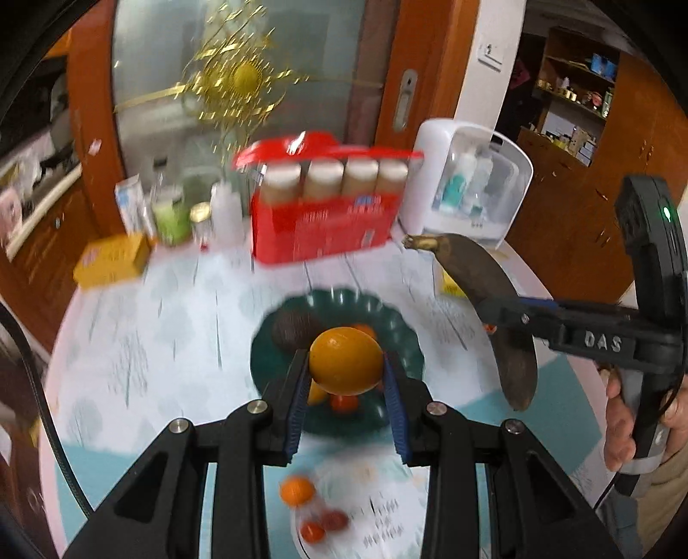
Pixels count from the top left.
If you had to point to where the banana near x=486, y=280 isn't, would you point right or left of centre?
Left.

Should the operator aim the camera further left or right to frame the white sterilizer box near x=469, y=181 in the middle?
Right.

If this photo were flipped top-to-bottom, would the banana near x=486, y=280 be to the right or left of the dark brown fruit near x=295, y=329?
Right.

